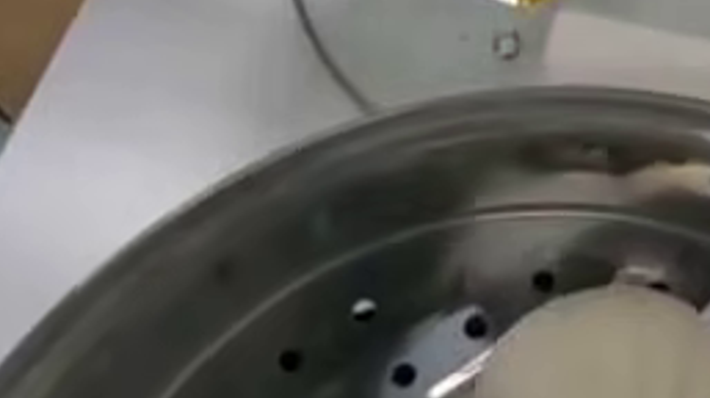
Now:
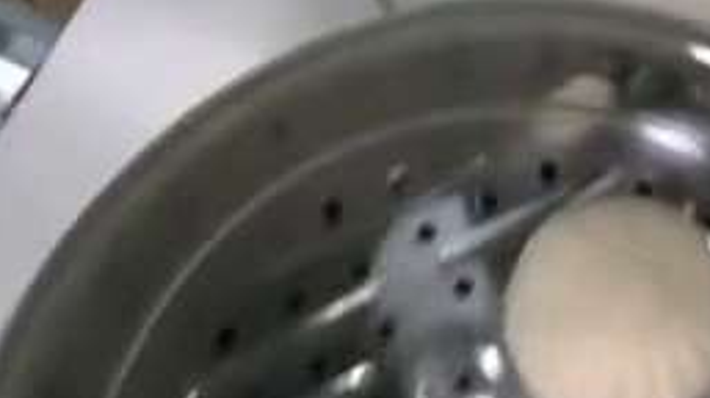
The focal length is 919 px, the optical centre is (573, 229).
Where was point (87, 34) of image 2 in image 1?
[24, 159]
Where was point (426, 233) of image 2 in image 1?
[404, 374]
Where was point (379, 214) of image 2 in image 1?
[347, 355]
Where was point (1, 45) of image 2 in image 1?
out of view
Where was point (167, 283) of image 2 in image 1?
out of view
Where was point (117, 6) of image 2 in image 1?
[56, 125]
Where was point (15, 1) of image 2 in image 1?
out of view
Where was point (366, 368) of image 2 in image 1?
out of view
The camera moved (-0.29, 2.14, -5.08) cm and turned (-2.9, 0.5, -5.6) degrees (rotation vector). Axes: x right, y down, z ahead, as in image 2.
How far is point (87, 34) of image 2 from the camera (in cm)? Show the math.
Same point in image 1: (24, 159)
Lens distortion: small
Corrected for the turn = (24, 159) rotated by (2.9, -0.5, 5.6) degrees = (21, 57)
Parallax in x = 21 − 87 = -66 px
Pixels from centre = 21 − 573 = -552 px
Depth = (focal length × move right − pixels from centre × move ahead) ÷ parallax = (919 × (-0.29) − (-552) × (-5.08)) ÷ (-66) = (-266.51 − 2804.16) ÷ (-66) = -3070.67 ÷ (-66) = 46.5 cm
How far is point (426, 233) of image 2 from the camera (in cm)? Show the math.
Same point in image 1: (404, 374)
Lens distortion: small
Corrected for the turn = (404, 374) rotated by (2.9, -0.5, 5.6) degrees = (386, 309)
Parallax in y = 309 − 233 = 76 px
Pixels from centre = 309 − 229 = 80 px
Depth = (focal length × move down − pixels from centre × move ahead) ÷ parallax = (919 × 2.14 − 80 × (-5.08)) ÷ 76 = (1966.66 − (-406.4)) ÷ 76 = 2373.06 ÷ 76 = 31.2 cm
